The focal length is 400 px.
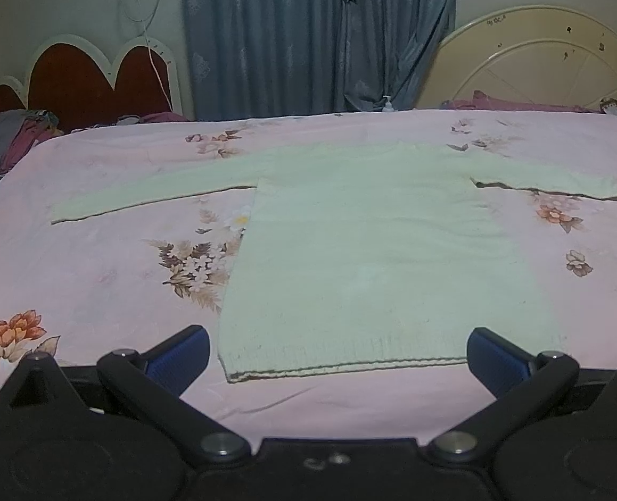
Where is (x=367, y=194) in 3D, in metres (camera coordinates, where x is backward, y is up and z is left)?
(-0.586, 0.083, -0.088)

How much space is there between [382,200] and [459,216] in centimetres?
11.6

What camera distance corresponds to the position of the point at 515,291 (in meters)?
0.387

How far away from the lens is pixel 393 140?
756mm

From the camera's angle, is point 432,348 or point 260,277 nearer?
point 432,348

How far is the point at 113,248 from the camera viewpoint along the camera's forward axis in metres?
0.518

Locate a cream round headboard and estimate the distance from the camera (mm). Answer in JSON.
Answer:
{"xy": [552, 56], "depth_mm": 1627}

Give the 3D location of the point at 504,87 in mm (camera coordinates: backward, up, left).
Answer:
(-1759, 850, -1010)

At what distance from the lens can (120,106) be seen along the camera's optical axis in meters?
1.800

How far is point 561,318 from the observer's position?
0.344 m

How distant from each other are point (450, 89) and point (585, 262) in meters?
1.657

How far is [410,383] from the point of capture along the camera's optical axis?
0.315m

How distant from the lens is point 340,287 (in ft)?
1.388

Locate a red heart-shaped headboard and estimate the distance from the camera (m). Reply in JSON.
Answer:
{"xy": [100, 83], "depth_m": 1.733}

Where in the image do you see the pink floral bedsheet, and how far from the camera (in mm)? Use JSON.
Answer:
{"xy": [100, 258], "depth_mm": 500}

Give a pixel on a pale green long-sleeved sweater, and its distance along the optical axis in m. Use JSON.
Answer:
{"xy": [382, 248], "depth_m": 0.473}

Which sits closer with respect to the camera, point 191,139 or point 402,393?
point 402,393

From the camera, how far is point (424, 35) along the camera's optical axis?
162.6 cm

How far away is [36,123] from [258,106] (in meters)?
1.175

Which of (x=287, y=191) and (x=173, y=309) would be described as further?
(x=287, y=191)

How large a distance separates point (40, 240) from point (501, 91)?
2065 mm
